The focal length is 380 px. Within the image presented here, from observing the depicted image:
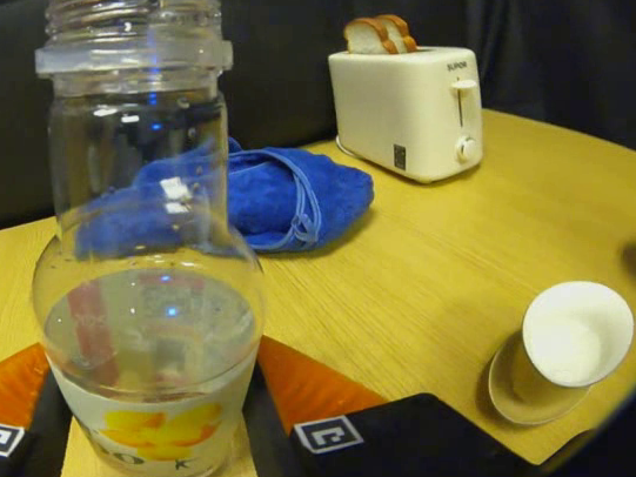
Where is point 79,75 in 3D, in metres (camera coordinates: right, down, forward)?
(-0.042, -0.034, 0.052)

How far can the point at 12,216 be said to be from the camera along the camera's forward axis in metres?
0.38

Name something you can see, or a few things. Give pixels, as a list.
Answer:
- upright water bottle [144, 259]

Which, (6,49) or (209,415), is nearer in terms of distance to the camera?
(209,415)

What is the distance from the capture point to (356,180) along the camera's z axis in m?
0.34

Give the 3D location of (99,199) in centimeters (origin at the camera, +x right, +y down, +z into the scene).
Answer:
(-4.3, -0.8, 6.5)

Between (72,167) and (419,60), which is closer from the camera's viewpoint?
(72,167)

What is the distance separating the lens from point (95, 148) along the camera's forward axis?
0.06 m

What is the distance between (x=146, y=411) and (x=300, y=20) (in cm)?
53.2

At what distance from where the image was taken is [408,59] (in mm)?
367

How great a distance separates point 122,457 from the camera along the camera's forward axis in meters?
0.09

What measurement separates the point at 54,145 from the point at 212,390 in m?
0.07

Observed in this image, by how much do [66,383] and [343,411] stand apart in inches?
2.87

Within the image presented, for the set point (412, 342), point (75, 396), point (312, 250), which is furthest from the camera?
point (312, 250)

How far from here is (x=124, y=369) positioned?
0.232 ft

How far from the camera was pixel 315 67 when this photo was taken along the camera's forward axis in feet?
1.62

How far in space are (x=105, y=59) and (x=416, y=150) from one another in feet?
1.32

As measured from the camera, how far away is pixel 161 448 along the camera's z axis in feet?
0.28
